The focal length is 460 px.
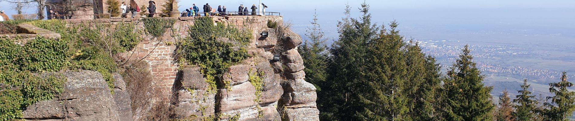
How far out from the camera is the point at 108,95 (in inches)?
443

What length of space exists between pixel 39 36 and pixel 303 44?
25.1 metres

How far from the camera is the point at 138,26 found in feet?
51.0

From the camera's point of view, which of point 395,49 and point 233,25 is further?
point 395,49

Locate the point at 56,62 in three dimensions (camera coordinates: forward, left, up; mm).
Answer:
(11211, 5693, -41)

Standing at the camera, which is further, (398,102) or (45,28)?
(398,102)

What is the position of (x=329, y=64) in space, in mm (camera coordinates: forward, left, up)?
(35406, -3262, -341)

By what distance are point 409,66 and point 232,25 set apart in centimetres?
1309

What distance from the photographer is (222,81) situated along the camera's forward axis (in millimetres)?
16469

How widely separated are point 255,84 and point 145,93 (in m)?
4.12

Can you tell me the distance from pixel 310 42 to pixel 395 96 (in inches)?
502

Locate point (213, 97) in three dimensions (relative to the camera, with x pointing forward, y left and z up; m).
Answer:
(16.66, 2.70, -1.37)

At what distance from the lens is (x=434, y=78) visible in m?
27.6

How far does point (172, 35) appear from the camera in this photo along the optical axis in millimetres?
16172

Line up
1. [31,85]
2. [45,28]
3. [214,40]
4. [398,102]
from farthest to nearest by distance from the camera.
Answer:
[398,102] > [214,40] > [45,28] > [31,85]

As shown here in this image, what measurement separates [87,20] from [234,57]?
5.08 metres

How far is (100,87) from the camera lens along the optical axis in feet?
36.6

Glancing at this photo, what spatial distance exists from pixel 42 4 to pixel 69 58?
28.7 ft

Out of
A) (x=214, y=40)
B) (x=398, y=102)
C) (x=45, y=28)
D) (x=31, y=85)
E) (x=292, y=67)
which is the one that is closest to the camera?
(x=31, y=85)

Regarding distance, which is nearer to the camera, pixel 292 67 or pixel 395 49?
pixel 292 67

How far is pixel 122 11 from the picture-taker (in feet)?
57.9

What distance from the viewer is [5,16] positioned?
1789cm

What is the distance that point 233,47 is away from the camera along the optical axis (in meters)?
16.8
